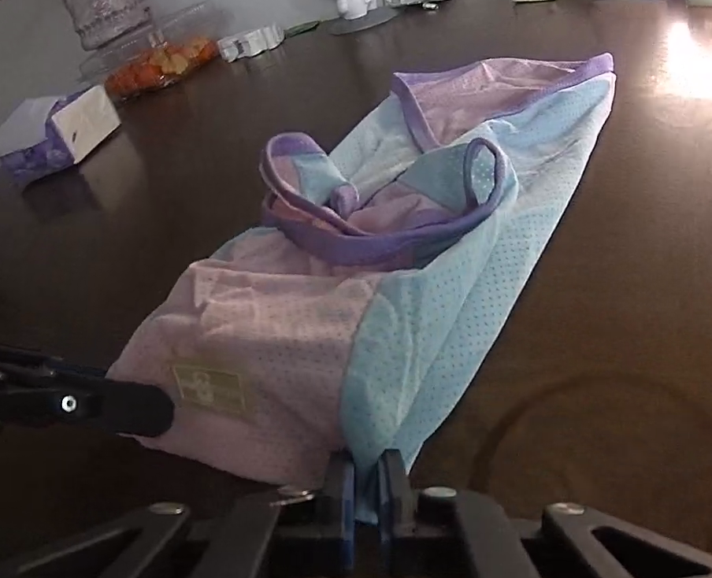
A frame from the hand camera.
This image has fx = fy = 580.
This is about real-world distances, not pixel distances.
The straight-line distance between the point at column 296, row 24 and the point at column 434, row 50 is 15.8 inches.
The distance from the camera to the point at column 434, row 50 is 19.7 inches.
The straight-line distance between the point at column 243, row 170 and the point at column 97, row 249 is 4.9 inches.
